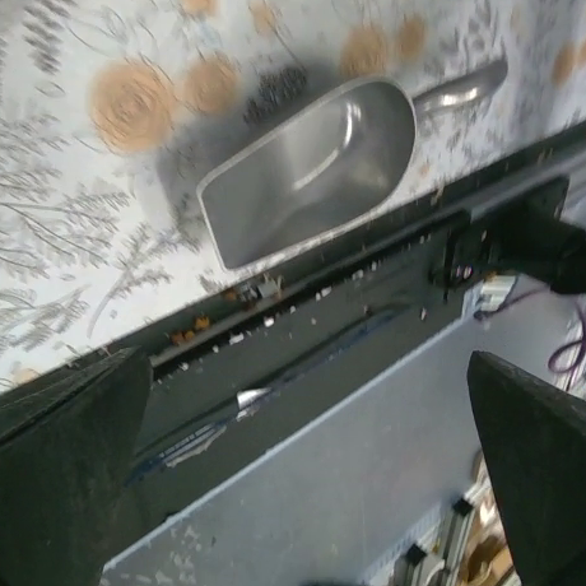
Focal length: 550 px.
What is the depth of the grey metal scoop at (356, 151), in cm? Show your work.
Actual size ~ 6.9 cm
Edge pixels: (322, 97), (386, 197)
Apparent size = sqrt((386 - 322)**2 + (197 - 97)**2) = 119 px
Distance from the camera = focal length * actual size / apparent size = 550 * 6.9 / 119 = 31.9 cm
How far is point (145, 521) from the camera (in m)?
0.361
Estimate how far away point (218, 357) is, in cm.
34.8
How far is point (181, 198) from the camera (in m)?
0.280
